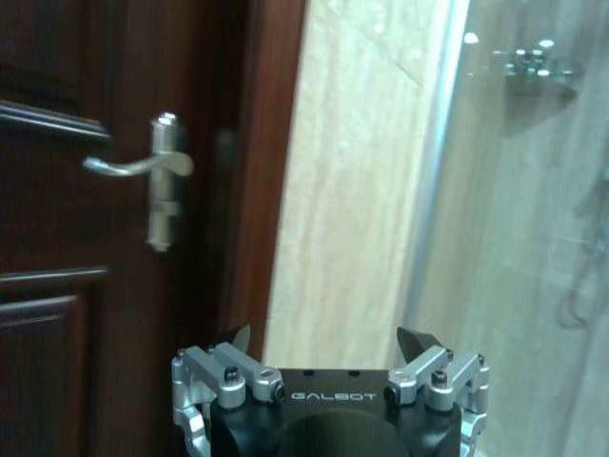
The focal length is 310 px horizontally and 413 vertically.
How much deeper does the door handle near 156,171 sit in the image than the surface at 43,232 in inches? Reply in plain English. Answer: 3.1 inches behind.
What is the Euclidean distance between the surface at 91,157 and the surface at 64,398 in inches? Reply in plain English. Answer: Close to 9.9 inches.
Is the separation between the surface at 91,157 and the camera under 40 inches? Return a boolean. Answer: true
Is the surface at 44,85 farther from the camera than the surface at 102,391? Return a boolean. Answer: false
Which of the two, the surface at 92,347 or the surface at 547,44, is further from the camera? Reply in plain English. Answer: The surface at 547,44 is deeper.
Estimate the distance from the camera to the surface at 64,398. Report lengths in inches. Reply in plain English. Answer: Roughly 16.7 inches from the viewpoint.
